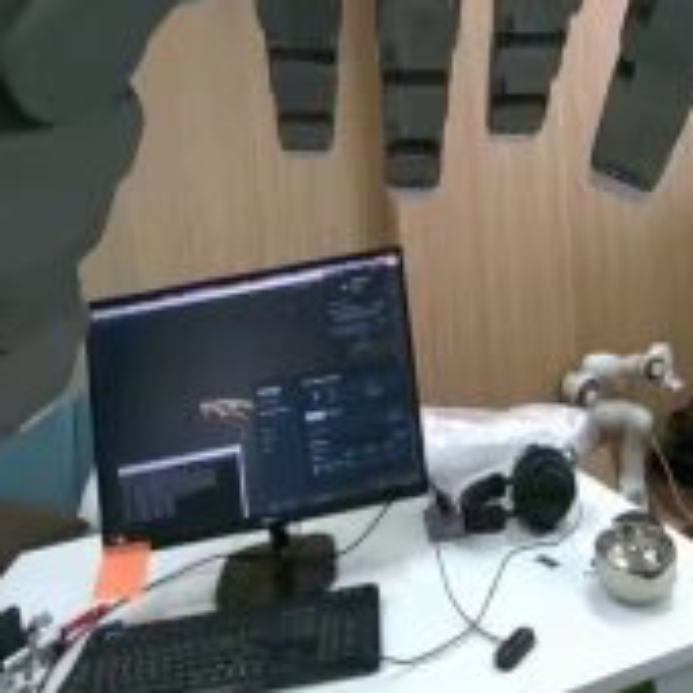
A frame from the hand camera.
**Camera distance of the keyboard at (230, 650)? [metres] Just the number.**
0.797

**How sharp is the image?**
Blurry and low in detail

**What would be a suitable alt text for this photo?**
Dark robotic fingers hang over a desk holding computer equipment, headphones and a shiny round metal object.

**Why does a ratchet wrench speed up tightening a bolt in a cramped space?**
It turns the bolt in one direction and swings back freely, so it needn't be lifted off and repositioned.

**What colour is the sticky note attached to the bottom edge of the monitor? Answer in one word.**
Orange

